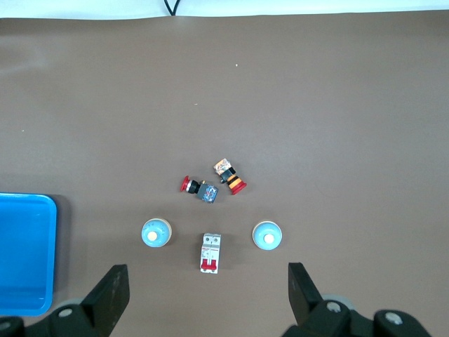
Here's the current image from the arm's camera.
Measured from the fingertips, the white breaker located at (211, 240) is 414 millimeters away.
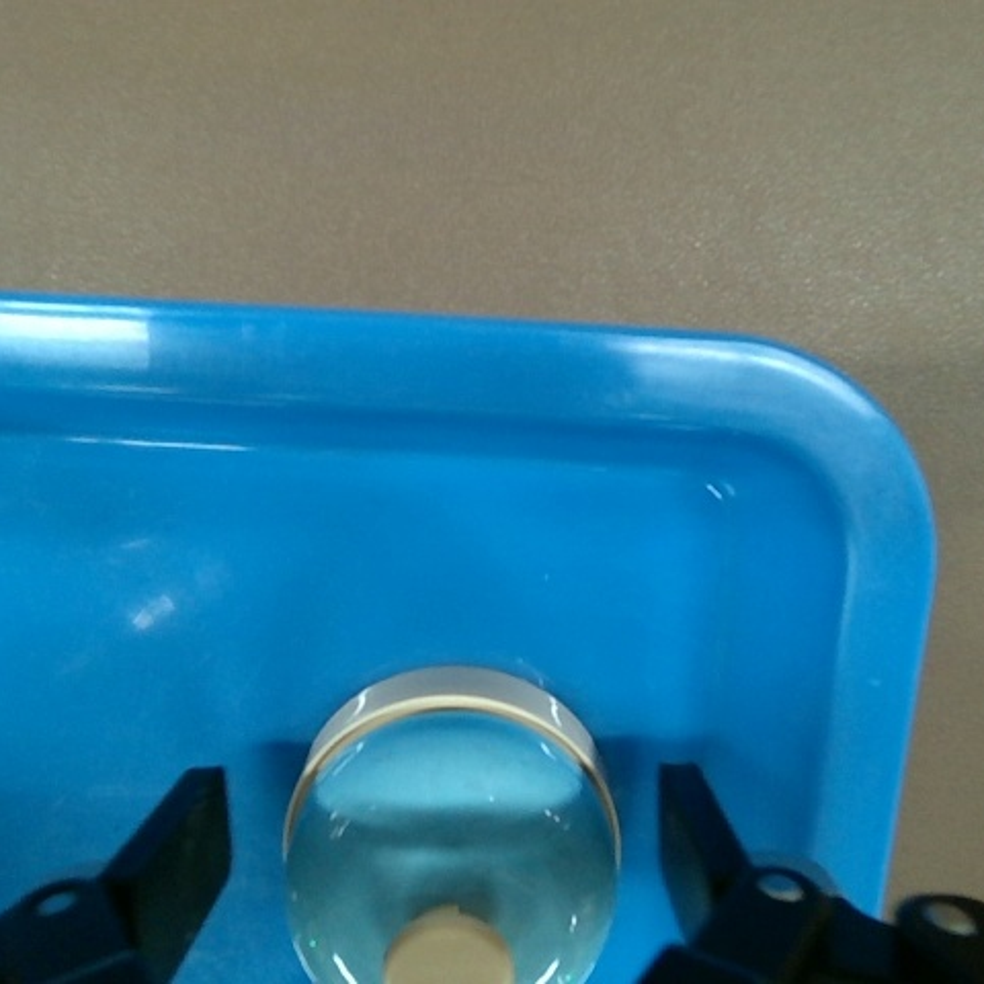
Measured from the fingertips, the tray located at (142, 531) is 78 millimeters away.
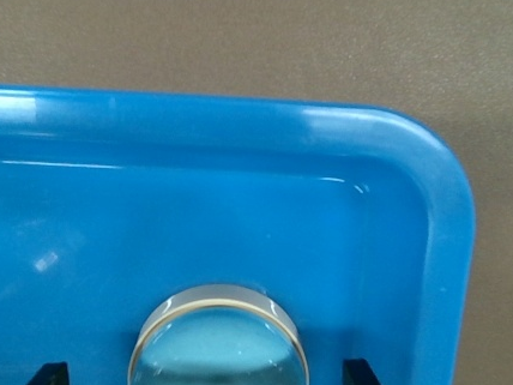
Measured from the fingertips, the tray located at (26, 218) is 82 millimeters away.
